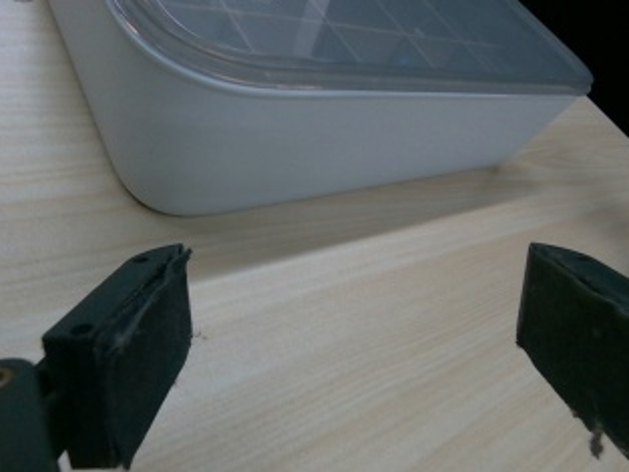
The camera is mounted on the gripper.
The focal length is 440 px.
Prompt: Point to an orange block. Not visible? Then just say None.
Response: None

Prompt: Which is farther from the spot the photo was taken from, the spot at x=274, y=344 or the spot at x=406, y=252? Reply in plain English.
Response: Between the spot at x=274, y=344 and the spot at x=406, y=252, the greater distance from the camera belongs to the spot at x=406, y=252.

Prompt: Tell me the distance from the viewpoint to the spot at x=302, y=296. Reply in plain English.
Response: The picture puts the spot at x=302, y=296 at a depth of 19.6 cm.

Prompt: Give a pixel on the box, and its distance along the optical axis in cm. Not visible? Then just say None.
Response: x=298, y=135, 17.3 cm

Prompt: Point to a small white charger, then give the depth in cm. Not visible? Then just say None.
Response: None

